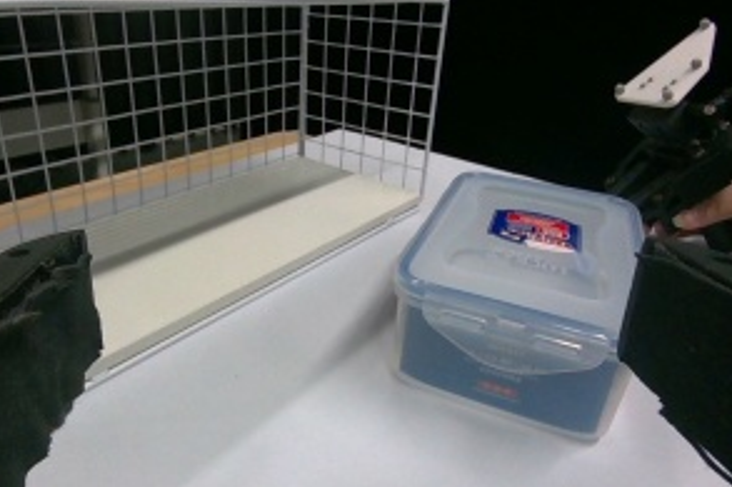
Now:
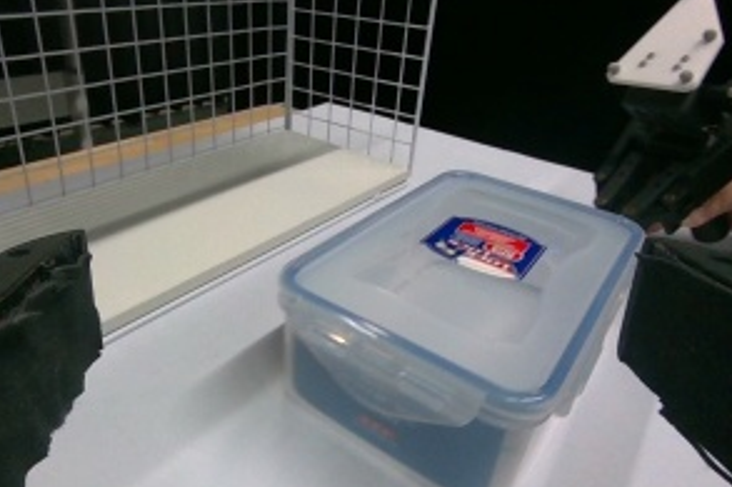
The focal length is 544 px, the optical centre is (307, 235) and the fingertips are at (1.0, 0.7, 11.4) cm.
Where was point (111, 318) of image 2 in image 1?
[137, 340]
